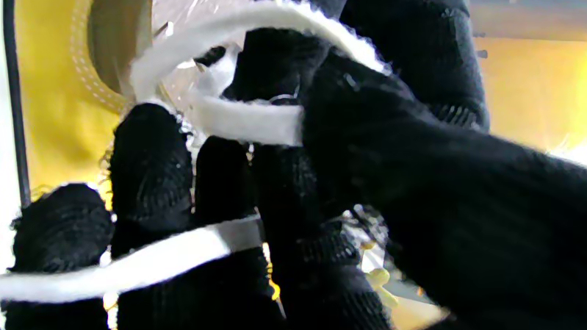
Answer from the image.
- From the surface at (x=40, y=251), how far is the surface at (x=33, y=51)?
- 8.8 cm
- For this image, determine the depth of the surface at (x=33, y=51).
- About 13.1 cm from the camera.
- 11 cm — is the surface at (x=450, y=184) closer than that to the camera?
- Yes.
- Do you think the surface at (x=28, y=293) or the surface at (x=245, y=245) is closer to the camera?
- The nearer one is the surface at (x=28, y=293).
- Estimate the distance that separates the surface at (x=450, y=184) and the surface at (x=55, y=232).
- Estimated: 7.9 cm.
